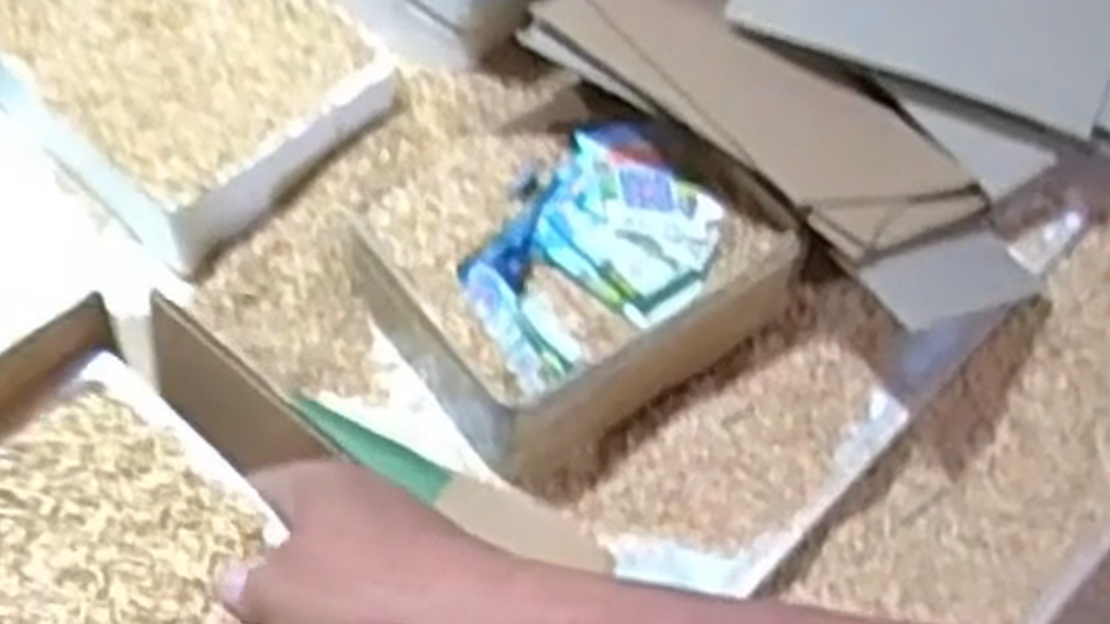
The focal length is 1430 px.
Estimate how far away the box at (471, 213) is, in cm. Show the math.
Edges: (434, 402), (737, 170)
Real span ~ 22.8 cm
Span in the image = sqrt((737 - 434)**2 + (402 - 170)**2) = 382 px
Distance = focal length * real span / span in the image = 1430 * 22.8 / 382 = 85.4 cm
